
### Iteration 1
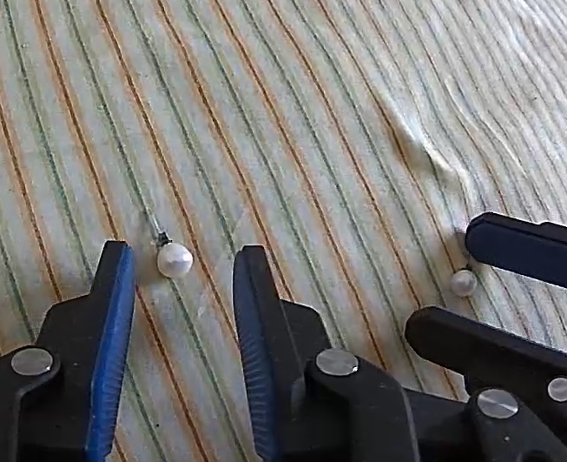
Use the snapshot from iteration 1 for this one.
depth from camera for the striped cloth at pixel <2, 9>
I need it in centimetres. approx. 13.3 cm

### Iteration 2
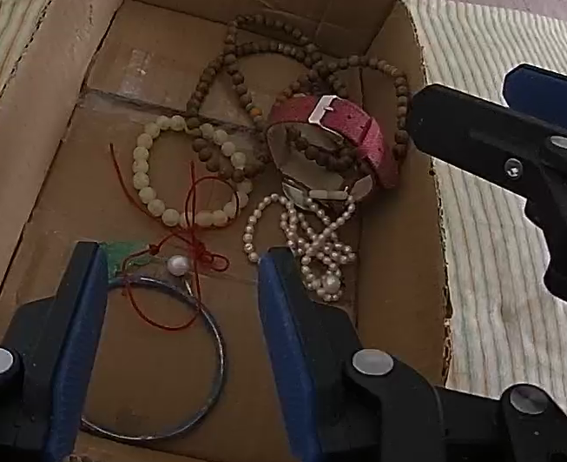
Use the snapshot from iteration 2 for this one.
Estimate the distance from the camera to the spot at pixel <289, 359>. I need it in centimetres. approx. 9.0 cm
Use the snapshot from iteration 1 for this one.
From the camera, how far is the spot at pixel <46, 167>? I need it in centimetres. approx. 12.8 cm
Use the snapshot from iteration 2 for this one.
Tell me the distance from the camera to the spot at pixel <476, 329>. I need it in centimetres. approx. 26.8 cm
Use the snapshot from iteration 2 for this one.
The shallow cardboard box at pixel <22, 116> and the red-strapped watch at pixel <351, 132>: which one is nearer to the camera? the shallow cardboard box
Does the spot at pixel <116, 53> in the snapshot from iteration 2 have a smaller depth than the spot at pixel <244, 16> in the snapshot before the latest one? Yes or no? no
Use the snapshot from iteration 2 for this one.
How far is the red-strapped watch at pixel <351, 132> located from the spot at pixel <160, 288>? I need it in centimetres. approx. 10.3 cm
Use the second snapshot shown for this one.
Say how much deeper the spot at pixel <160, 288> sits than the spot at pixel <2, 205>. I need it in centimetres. approx. 3.6 cm
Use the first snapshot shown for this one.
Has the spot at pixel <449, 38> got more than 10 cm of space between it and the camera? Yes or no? yes
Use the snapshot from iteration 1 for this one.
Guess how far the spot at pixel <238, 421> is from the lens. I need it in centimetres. approx. 13.1 cm
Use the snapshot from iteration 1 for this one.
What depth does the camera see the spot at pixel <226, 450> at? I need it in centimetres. approx. 12.8 cm
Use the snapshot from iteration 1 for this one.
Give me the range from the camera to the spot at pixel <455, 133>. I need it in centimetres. approx. 18.5 cm
